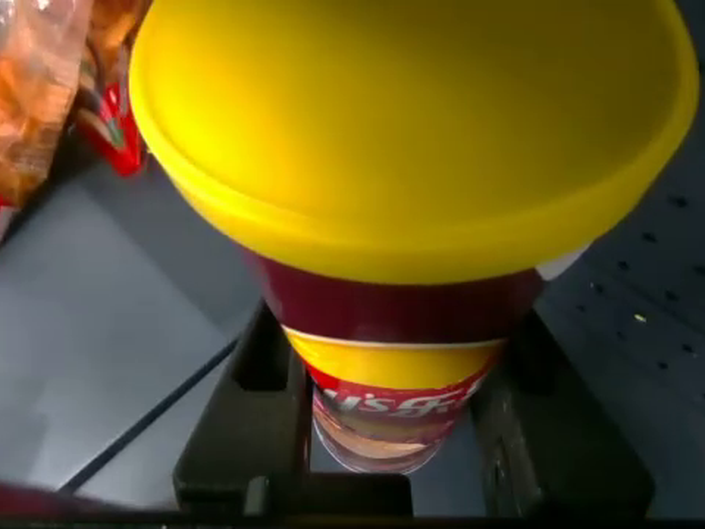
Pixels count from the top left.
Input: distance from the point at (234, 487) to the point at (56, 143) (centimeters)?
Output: Roughly 31.7 centimeters.
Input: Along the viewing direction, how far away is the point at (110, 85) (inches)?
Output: Roughly 12.3 inches.
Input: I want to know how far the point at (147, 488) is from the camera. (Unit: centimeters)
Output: Roughly 23.9 centimeters.
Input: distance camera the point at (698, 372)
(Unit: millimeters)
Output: Roughly 244 millimeters.
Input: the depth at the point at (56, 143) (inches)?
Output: Roughly 12.1 inches.
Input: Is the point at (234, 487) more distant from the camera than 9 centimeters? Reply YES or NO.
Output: NO.
